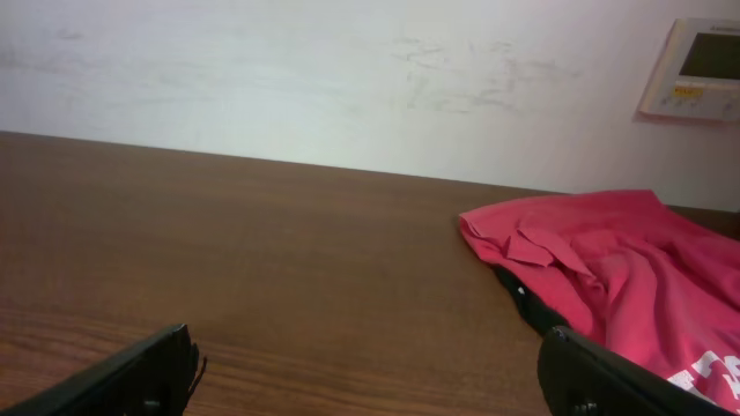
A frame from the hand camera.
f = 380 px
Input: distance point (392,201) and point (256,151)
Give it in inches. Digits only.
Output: 10.2
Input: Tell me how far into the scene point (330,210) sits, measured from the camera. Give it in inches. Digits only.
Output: 20.0
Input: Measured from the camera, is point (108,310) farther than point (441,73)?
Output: No
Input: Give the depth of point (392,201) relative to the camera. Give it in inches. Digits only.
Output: 21.4
